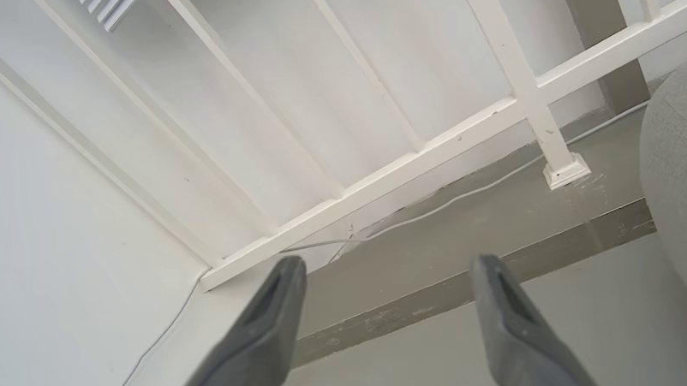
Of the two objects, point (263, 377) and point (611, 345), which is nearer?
point (263, 377)

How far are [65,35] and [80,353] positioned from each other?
2.246ft

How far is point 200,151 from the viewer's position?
90.7cm

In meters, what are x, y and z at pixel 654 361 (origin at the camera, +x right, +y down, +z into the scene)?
(0.387, 0.208, 0.471)

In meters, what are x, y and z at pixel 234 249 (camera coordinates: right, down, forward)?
(-0.277, 0.147, 1.085)

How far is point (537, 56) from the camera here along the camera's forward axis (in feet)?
2.907

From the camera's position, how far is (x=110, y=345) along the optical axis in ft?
3.210

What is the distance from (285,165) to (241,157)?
11.7cm

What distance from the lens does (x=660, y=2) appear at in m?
0.617

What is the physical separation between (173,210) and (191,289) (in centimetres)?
20.3

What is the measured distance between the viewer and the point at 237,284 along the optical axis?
1.099 m

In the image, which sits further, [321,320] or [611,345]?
[321,320]

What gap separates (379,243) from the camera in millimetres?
1014

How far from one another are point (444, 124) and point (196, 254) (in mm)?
678

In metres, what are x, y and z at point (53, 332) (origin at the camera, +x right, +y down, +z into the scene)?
(-0.638, 0.308, 0.927)

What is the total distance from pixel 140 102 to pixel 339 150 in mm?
450

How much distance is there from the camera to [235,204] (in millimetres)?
1077

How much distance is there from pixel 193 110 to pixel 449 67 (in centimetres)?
62.5

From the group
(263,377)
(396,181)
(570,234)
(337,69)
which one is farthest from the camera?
(337,69)

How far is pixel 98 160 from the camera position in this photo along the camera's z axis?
0.926 metres

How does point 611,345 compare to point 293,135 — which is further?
point 293,135

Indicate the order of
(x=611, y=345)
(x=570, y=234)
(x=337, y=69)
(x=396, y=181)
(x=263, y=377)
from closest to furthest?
(x=263, y=377) → (x=611, y=345) → (x=570, y=234) → (x=396, y=181) → (x=337, y=69)

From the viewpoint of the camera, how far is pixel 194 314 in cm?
105.5
